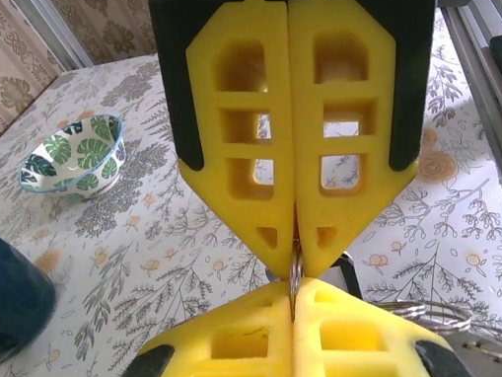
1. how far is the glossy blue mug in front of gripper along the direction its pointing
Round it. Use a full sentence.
The approach depth from the fingertips to the glossy blue mug is about 15 cm.
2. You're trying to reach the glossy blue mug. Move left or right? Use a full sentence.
The glossy blue mug lies to the gripper's left.
